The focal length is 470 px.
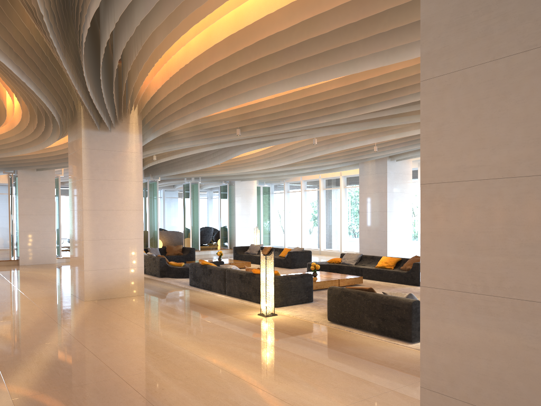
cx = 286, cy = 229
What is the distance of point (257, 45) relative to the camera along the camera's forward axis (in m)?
6.11

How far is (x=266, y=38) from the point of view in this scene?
5.97 metres

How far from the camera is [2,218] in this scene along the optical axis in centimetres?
2357

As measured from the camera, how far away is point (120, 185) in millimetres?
10000

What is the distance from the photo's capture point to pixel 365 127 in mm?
9690

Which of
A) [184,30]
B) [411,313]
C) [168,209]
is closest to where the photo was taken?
[184,30]

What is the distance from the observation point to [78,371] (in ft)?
17.0

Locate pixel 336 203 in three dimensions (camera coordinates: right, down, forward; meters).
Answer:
(2.21, -1.17, 20.88)

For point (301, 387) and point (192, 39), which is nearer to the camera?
point (301, 387)

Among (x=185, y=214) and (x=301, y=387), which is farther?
(x=185, y=214)

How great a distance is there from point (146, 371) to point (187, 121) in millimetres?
5236

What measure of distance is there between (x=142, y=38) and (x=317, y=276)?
749cm

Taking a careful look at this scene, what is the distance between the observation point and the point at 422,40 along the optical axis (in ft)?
9.31

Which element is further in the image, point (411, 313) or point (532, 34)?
point (411, 313)

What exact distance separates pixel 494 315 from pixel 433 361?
0.51m

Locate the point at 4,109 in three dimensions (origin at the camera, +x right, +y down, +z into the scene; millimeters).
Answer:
(-6420, -2749, 10658)

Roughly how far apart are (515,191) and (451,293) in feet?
2.23

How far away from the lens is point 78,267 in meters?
9.93

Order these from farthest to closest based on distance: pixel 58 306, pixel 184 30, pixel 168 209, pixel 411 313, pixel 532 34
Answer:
pixel 168 209 → pixel 58 306 → pixel 411 313 → pixel 184 30 → pixel 532 34

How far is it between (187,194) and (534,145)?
67.6ft

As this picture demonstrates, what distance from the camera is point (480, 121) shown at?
2.54m

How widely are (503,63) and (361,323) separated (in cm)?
494

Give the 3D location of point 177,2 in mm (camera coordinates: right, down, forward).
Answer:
(-1063, -2220, 4571)
